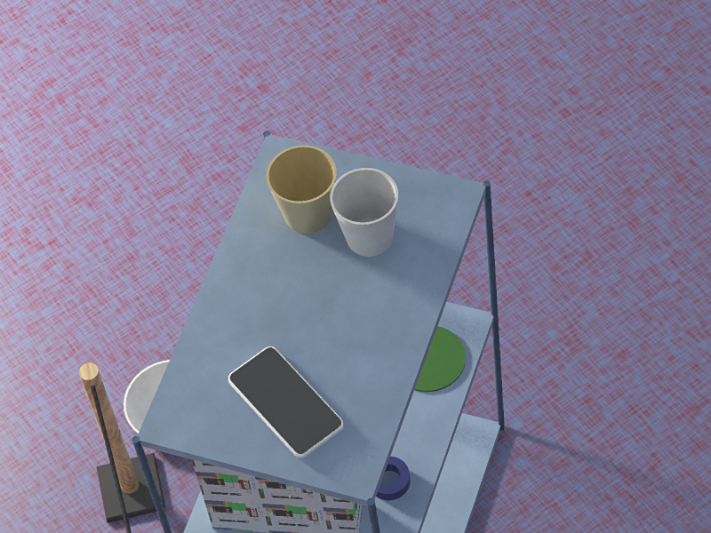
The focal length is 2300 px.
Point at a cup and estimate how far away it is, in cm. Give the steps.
Location: (365, 210)
Endpoints: (352, 170), (386, 249)
Span in pixels = sqrt((386 - 352)^2 + (249 - 170)^2) = 86 px
Physical span ≈ 10.8 cm
Distance = focal length * physical span / span in pixels = 2300 * 10.8 / 86 = 288.8 cm
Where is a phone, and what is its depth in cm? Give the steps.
Location: (285, 401)
Endpoints: (264, 421), (307, 382)
Span in pixels = sqrt((307 - 264)^2 + (421 - 382)^2) = 58 px
Physical span ≈ 7.2 cm
Distance = focal length * physical span / span in pixels = 2300 * 7.2 / 58 = 285.5 cm
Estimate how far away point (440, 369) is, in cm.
310.9
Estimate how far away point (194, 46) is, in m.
3.87
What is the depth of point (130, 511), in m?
3.39
